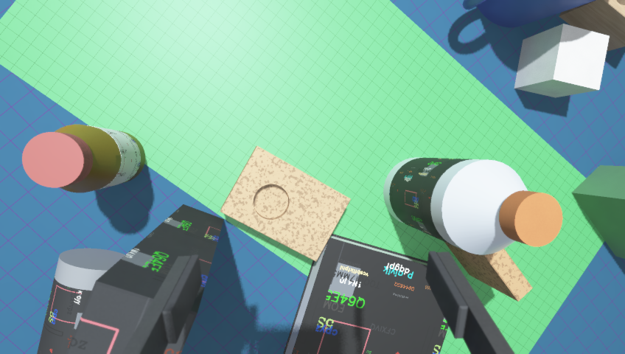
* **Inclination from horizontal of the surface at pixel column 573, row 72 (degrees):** 0
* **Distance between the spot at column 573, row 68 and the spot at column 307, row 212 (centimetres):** 26.0
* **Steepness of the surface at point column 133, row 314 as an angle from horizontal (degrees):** 0
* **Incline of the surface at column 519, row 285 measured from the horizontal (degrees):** 0
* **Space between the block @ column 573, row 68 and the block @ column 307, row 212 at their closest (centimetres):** 20.0
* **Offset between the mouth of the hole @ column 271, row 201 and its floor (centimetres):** 0.7
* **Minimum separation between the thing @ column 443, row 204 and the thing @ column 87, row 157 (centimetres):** 20.9
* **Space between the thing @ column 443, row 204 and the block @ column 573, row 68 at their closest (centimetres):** 10.9
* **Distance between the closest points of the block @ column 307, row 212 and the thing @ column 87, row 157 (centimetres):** 7.1
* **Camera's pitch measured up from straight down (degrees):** 11
